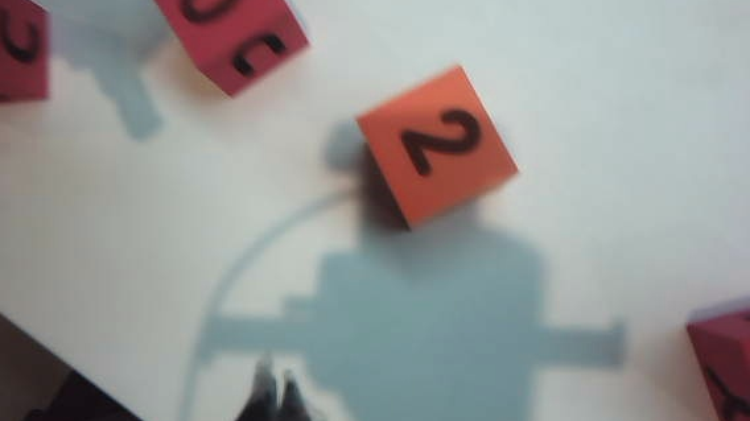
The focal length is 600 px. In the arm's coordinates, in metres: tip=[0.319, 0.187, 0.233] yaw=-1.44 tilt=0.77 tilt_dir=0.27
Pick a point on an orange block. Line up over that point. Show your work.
Orange block: pixel (440, 153)
Spot straight below the gripper: (377, 325)
Offset right in the picture ≈ 0.030 m
Offset up in the picture ≈ 0.073 m
Picture right, in the arm's axes = (cos(yaw), sin(yaw)) = (cos(-1.44), sin(-1.44)) = (0.130, -0.991)
Picture up, in the arm's axes = (-sin(yaw), cos(yaw)) = (0.991, 0.130)
Move = offset right × picture right + offset up × picture up = 0.030 × (0.130, -0.991) + 0.073 × (0.991, 0.130) = (0.076, -0.020) m
New position = tip + move = (0.319, 0.187) + (0.076, -0.020) = (0.395, 0.167) m
Distance to move = √(0.076² + (-0.020)²) = 0.079 m
Lined up before the move (within 0.02 m)? 0.079 ≥ 0.02, so no
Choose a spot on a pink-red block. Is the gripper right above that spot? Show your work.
Pink-red block: pixel (718, 338)
Spot straight below the gripper: (377, 325)
Offset right in the picture ≈ 0.140 m
Offset up in the picture ≈ 0.001 m
Picture right, in the arm's axes = (cos(yaw), sin(yaw)) = (cos(-1.44), sin(-1.44)) = (0.130, -0.991)
Picture up, in the arm's axes = (-sin(yaw), cos(yaw)) = (0.991, 0.130)
Move = offset right × picture right + offset up × picture up = 0.140 × (0.130, -0.991) + 0.001 × (0.991, 0.130) = (0.019, -0.139) m
New position = tip + move = (0.319, 0.187) + (0.019, -0.139) = (0.338, 0.048) m
Distance to move = √(0.019² + (-0.139)²) = 0.140 m
Lined up (within 0.02 m)? 0.140 ≥ 0.02, so no
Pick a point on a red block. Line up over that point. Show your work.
Red block: pixel (229, 15)
Spot straight below the gripper: (377, 325)
Offset right in the picture ≈ -0.064 m
Offset up in the picture ≈ 0.137 m
Picture right, in the arm's axes = (cos(yaw), sin(yaw)) = (cos(-1.44), sin(-1.44)) = (0.130, -0.991)
Picture up, in the arm's axes = (-sin(yaw), cos(yaw)) = (0.991, 0.130)
Move = offset right × picture right + offset up × picture up = -0.064 × (0.130, -0.991) + 0.137 × (0.991, 0.130) = (0.127, 0.081) m
New position = tip + move = (0.319, 0.187) + (0.127, 0.081) = (0.446, 0.268) m
Distance to move = √(0.127² + 0.081²) = 0.151 m
Lined up before the move (within 0.02 m)? 0.151 ≥ 0.02, so no
